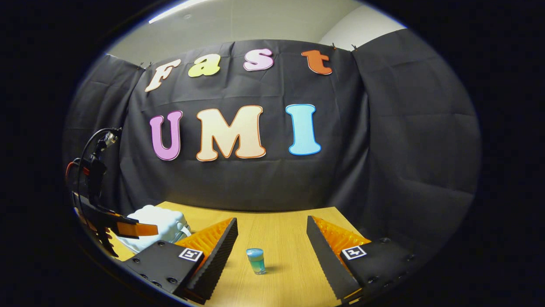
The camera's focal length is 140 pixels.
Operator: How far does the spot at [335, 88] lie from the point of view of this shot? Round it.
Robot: 32 inches
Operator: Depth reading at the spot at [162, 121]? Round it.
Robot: 27 inches
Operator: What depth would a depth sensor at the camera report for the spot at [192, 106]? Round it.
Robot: 28 inches
